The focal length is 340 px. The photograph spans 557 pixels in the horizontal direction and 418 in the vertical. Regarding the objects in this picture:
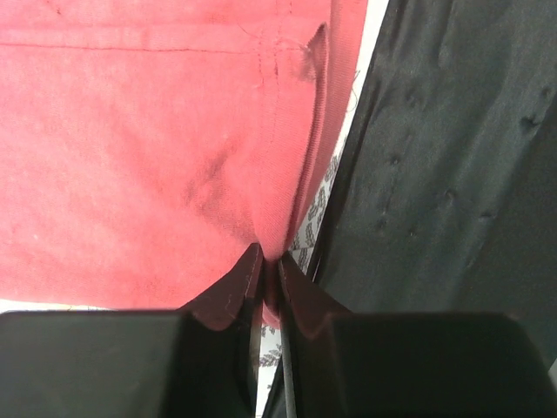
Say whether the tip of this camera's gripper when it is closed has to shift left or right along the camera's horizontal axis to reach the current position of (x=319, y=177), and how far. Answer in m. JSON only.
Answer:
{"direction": "right", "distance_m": 0.021}

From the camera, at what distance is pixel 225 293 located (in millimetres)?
90

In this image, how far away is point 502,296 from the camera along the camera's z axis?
15.2cm

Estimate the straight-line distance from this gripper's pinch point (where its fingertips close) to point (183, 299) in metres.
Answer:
0.05

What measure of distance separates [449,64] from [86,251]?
0.576 ft

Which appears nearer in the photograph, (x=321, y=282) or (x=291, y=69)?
(x=291, y=69)

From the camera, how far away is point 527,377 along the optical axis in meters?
0.03

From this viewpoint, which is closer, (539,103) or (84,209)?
(539,103)

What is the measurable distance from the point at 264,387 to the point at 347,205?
0.11 metres

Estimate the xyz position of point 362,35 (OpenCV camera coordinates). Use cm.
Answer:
(3.2, -6.3, 12.1)

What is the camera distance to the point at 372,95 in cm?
12.8

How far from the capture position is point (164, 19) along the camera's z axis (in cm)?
12.8

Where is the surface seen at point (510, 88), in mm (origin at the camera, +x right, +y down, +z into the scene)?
(88, -46, 124)

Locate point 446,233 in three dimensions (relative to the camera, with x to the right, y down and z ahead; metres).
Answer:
(0.074, 0.009, 0.144)

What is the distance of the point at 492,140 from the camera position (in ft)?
0.43

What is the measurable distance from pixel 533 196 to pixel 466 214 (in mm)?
26

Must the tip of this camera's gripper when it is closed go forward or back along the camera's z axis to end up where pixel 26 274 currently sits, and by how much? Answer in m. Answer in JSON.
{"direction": "forward", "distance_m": 0.021}

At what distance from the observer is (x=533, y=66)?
0.12 meters

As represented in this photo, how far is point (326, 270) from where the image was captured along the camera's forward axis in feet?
0.50

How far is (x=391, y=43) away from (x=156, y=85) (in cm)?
9.1

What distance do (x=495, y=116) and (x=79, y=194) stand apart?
177 millimetres

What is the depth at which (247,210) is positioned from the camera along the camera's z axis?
146mm

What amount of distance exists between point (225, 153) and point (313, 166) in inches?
1.45

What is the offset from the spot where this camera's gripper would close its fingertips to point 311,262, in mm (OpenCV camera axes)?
(19, 4, 3)

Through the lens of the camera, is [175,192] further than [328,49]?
Yes
